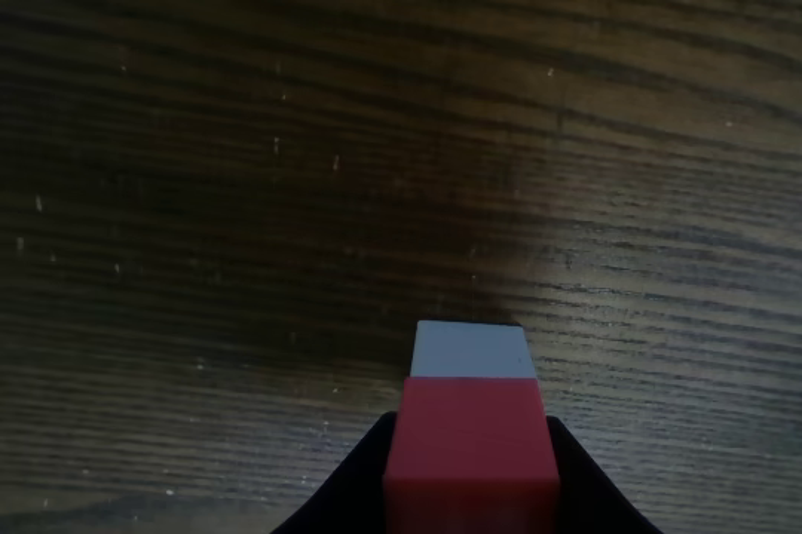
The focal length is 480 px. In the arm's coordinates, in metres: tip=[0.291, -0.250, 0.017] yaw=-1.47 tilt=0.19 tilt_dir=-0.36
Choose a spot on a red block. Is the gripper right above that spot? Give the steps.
Red block: at (474, 430)
Where the gripper would land: (460, 375)
Error right in the image ~ -0.001 m
Error up in the image ~ 0.013 m (as if seen from straight overhead; perspective puts the point's pixel below the landing spot)
Image right, in the arm's axes = (cos(yaw), sin(yaw)) = (cos(-1.47), sin(-1.47)) = (0.101, -0.995)
Image up, in the arm's axes = (-sin(yaw), cos(yaw)) = (0.995, 0.101)
Move = error right * image right + error up * image up = -0.001 * (0.101, -0.995) + 0.013 * (0.995, 0.101) = (0.013, 0.002) m
New position = tip + move = (0.291, -0.250) + (0.013, 0.002) = (0.304, -0.248) m
Length of the move = sqrt(0.013**2 + 0.002**2) = 0.013 m
Lined up (within 0.02 m)? 0.013 < 0.02, so yes
